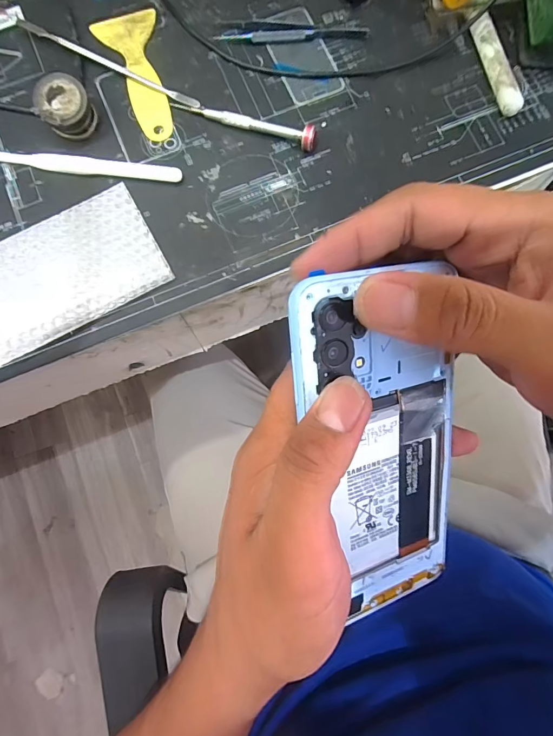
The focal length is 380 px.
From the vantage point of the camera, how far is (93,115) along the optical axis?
30.8 cm

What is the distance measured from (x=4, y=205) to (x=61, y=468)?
0.92 m

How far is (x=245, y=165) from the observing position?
12.15 inches

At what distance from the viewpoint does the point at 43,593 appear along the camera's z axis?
101.0 cm

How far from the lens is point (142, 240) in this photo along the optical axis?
0.957ft

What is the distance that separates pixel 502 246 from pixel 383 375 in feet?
0.20

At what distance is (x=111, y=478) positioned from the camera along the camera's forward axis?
3.393 feet

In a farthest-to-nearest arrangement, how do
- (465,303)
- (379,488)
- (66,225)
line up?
(66,225) → (379,488) → (465,303)

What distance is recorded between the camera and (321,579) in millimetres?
124

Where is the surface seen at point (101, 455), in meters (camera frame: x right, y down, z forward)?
(-0.477, 0.239, 1.048)

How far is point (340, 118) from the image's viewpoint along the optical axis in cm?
31.4

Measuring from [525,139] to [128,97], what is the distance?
1.070 feet

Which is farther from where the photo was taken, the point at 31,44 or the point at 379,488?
the point at 31,44

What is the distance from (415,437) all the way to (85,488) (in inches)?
42.36

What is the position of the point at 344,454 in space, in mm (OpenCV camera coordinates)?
(23, 29, 128)

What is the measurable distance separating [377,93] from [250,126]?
112mm

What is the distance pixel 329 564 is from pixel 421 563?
0.312 feet

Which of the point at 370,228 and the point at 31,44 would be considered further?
the point at 31,44

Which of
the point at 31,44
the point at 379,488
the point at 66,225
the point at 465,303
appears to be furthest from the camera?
the point at 31,44

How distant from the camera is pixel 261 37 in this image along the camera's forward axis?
32.4 cm

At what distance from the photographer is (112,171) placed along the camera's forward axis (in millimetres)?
306

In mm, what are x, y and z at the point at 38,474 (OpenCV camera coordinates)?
(-647, 291, 1043)

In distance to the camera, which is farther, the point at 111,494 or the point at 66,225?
the point at 111,494
